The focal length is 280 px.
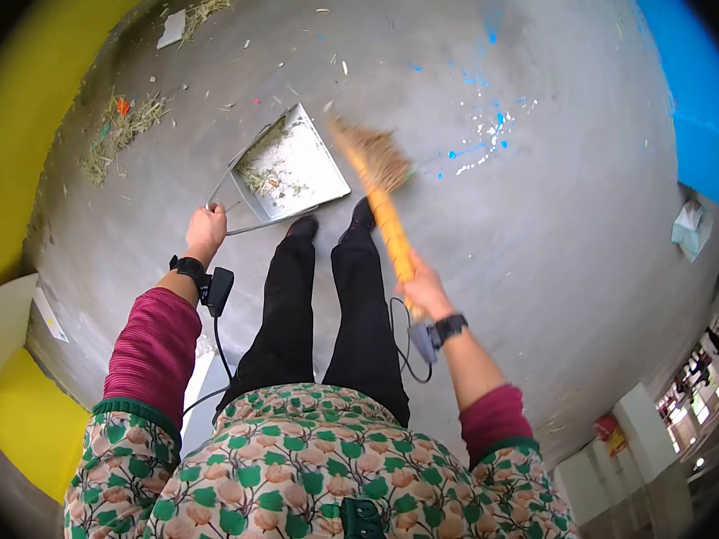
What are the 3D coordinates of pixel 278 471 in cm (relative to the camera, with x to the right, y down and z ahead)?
(-5.4, 13.7, 14.5)

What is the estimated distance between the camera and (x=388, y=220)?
0.584 metres

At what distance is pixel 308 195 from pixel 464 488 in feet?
3.065

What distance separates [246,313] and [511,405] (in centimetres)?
115.1

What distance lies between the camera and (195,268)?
33.9 centimetres

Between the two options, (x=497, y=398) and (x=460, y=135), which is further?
(x=460, y=135)

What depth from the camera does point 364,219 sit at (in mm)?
935

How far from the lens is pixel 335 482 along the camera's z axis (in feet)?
0.500

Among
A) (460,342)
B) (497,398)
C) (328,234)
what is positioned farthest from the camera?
(328,234)

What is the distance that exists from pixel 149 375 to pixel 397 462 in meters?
0.228

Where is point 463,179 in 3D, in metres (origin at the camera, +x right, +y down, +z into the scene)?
(0.384, -0.334, 0.933)

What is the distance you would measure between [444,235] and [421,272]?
608 millimetres

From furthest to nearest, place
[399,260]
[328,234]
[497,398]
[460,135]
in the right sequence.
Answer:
[328,234], [460,135], [399,260], [497,398]

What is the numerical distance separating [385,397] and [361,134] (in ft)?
2.388

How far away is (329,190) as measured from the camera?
0.918m

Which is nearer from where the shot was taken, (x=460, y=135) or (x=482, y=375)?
(x=482, y=375)

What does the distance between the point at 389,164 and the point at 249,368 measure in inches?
25.52

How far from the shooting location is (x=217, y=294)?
34.9 cm

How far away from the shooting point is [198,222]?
388 millimetres

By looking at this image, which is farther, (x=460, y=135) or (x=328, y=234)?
(x=328, y=234)

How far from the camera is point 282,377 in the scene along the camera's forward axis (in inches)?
16.71

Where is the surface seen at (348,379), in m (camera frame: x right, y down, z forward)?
(-0.019, 0.198, 0.469)

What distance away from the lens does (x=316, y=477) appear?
5.94 inches
